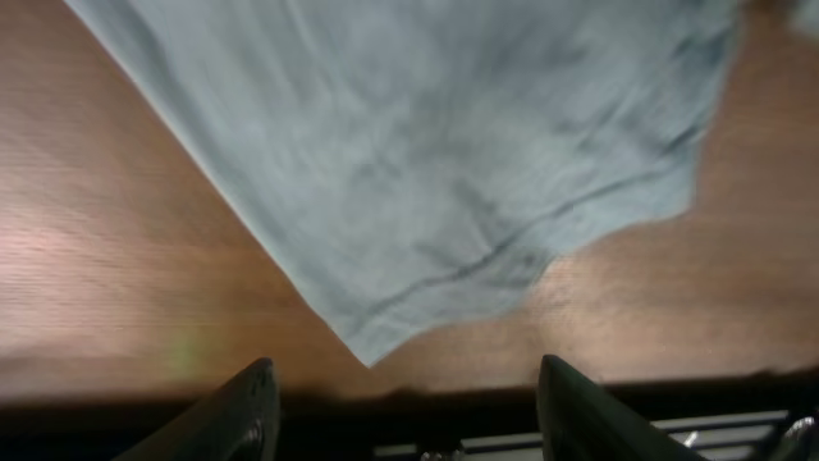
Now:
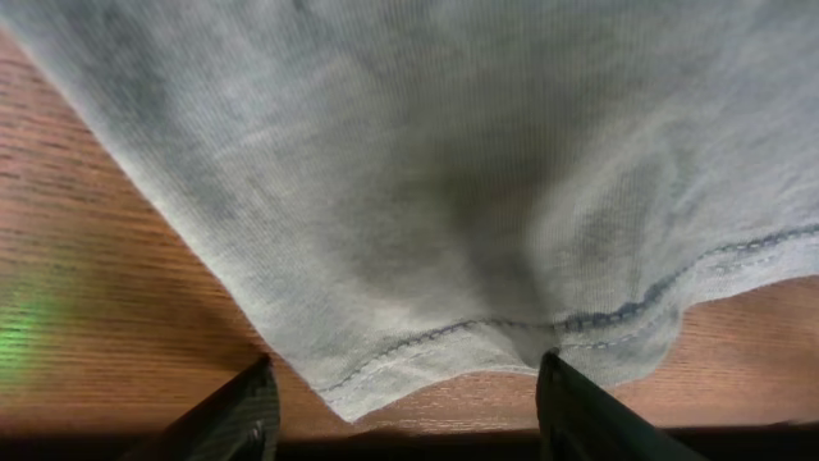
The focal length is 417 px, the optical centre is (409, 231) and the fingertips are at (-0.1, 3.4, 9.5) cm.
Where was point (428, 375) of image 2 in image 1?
[406, 327]
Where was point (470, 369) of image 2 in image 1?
[429, 321]
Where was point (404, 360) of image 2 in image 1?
[389, 317]
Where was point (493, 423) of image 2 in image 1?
[484, 378]
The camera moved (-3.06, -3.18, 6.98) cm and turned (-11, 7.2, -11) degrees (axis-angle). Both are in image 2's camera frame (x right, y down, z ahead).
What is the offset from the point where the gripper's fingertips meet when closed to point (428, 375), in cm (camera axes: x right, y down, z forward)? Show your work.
Match in image 1: (406, 327)
Lens distortion: small
Without the rotation = (406, 327) rotated by (11, -7.2, 11) degrees = (344, 239)
Shift in y = 239 - 375 = -136 px
Pixels from centre = 239 - 231 = 8 px
Depth = (focal length * move down - pixels from centre * move ahead) / shift = (417 * (-3.18) - 8 * 6.98) / (-136) = (-1326.06 - 55.84) / (-136) = -1381.9 / (-136) = 10.2 cm
Right of the camera = (x - centre x) * depth / focal length = (428 - 409) * 10.2 / 417 = 0.5 cm
Down from the camera = (y - centre y) * depth / focal length = (375 - 231) * 10.2 / 417 = 3.5 cm
From the fingertips = (right, down, depth) - fingertips = (0.5, 3.5, 10.2) - (-0.1, 3.4, 9.5) = (0.6, 0.1, 0.7) cm
Between the fingers? maybe
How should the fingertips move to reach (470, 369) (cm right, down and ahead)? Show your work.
Match in image 1: (429, 321)
Lens distortion: small
Without the rotation = (429, 321) rotated by (11, -7.2, 11) degrees = (367, 237)
Shift in y = 237 - 369 = -132 px
Pixels from centre = 237 - 231 = 6 px
Depth = (focal length * move down - pixels from centre * move ahead) / shift = (417 * (-3.18) - 6 * 6.98) / (-132) = (-1326.06 - 41.88) / (-132) = -1367.94 / (-132) = 10.4 cm
Right of the camera = (x - centre x) * depth / focal length = (470 - 409) * 10.4 / 417 = 1.5 cm
Down from the camera = (y - centre y) * depth / focal length = (369 - 231) * 10.4 / 417 = 3.4 cm
From the fingertips = (right, down, depth) - fingertips = (1.5, 3.4, 10.4) - (-0.1, 3.4, 9.5) = (1.6, 0.0, 0.9) cm
Between the fingers? maybe
